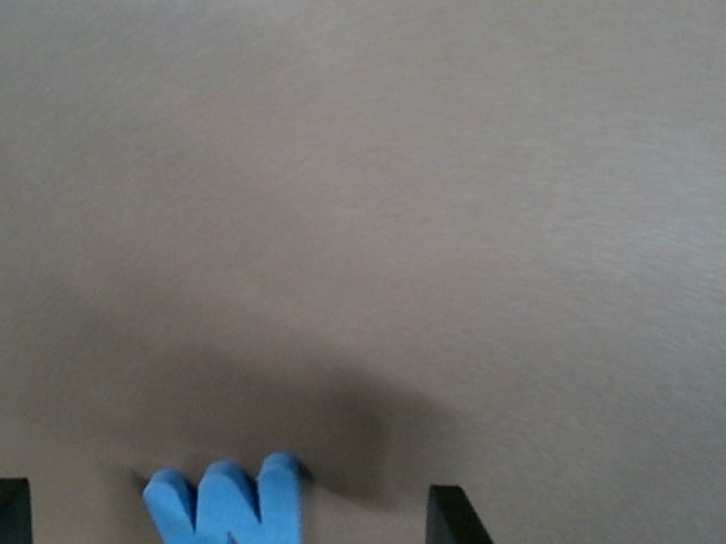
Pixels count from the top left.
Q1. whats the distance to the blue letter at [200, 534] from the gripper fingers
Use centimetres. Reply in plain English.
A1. The gap from the gripper tips to the blue letter at [200, 534] is around 1.0 centimetres.

